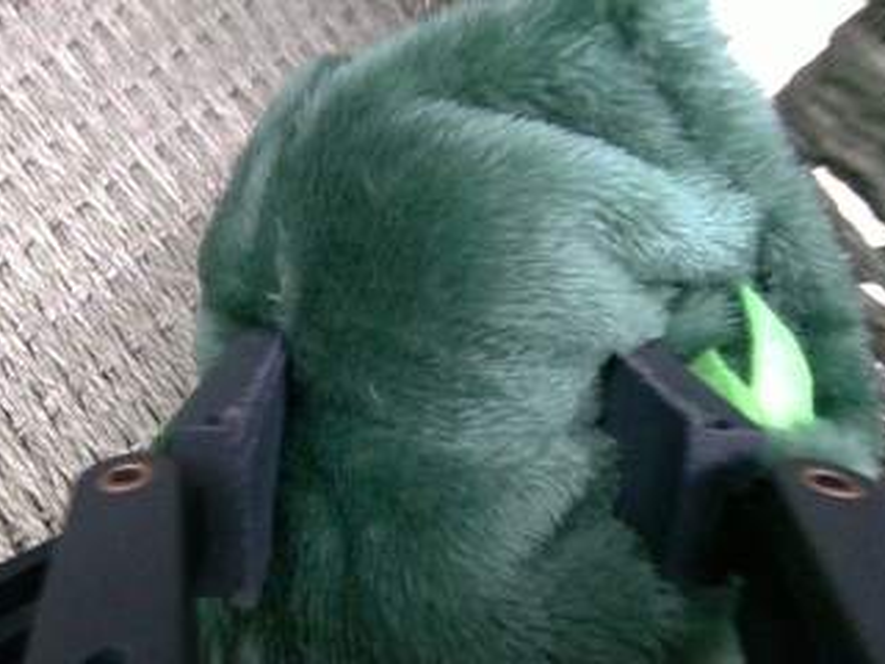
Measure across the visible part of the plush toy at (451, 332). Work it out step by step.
True span: about 10.4 cm
Edge pixels: (200, 332), (864, 332)
Span in pixels = 864 - 200 = 664 px
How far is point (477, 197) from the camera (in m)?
0.085
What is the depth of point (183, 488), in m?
0.066
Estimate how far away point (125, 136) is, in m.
0.193
